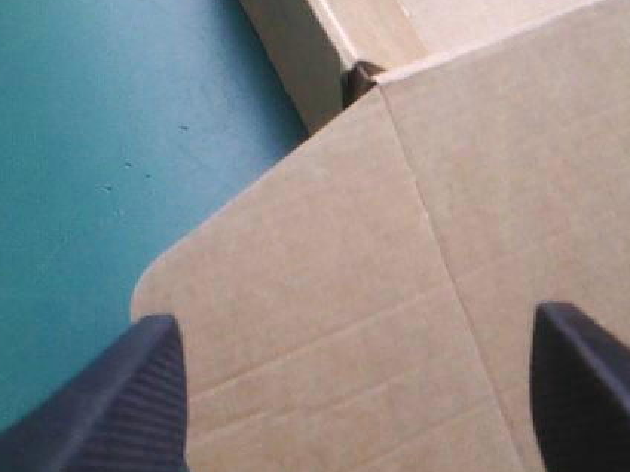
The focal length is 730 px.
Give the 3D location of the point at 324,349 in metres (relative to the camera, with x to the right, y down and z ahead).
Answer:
(0.003, 0.036, 0.238)

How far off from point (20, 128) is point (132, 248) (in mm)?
81

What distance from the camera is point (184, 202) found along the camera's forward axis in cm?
33.3

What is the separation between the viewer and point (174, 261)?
0.235 m

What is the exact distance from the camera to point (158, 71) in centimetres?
35.4

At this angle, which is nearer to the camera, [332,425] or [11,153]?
[332,425]

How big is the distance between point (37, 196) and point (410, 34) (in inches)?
7.34

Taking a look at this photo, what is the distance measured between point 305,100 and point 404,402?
14.1 centimetres

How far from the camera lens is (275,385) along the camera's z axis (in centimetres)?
23.7

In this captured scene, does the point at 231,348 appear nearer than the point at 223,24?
Yes

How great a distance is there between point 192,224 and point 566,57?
0.173 meters

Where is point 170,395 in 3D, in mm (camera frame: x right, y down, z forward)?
(-22, 24, 114)

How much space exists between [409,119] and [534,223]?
0.056m

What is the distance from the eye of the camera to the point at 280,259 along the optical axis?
23.7cm

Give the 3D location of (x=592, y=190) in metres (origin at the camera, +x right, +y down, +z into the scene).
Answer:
(0.097, -0.016, 0.253)

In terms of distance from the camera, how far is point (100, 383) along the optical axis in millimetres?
97

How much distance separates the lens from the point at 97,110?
0.347 meters

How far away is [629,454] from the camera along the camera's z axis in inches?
3.30

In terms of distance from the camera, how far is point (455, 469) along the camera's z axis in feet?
0.796

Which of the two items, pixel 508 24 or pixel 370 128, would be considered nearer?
pixel 370 128

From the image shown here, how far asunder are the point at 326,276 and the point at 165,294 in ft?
0.165
